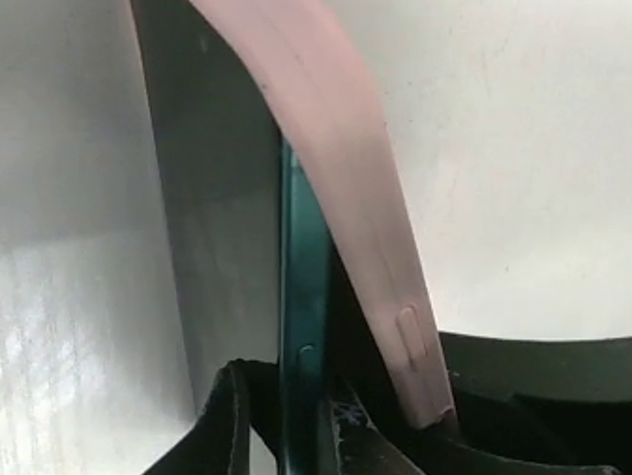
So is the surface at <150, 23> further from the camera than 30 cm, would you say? No
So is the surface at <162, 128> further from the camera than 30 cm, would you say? No
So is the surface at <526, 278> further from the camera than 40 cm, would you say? No
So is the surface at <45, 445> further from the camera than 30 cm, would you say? No
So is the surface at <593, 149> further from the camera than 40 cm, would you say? No
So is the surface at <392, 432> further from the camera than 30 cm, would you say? No
